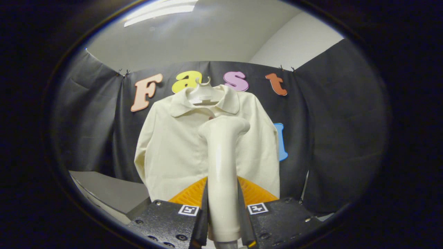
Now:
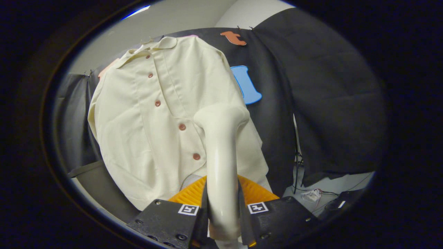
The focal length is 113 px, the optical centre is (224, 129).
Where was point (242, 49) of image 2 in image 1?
[282, 101]
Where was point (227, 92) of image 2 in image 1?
[273, 176]
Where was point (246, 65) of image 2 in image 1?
[283, 123]
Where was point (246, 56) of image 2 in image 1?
[284, 110]
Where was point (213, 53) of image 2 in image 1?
[271, 132]
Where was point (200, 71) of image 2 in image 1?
[259, 152]
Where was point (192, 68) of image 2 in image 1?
[253, 149]
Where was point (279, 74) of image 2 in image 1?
[308, 132]
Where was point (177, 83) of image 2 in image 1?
[240, 163]
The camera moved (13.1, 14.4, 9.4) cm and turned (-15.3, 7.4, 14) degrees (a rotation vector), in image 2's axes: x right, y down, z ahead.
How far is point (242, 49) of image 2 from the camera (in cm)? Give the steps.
Match in image 1: (282, 101)
Lens distortion: too large to triangulate
Estimated depth ~ 68.1 cm
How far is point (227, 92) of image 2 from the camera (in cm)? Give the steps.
Match in image 1: (273, 176)
Lens distortion: too large to triangulate
Estimated depth ~ 25.7 cm
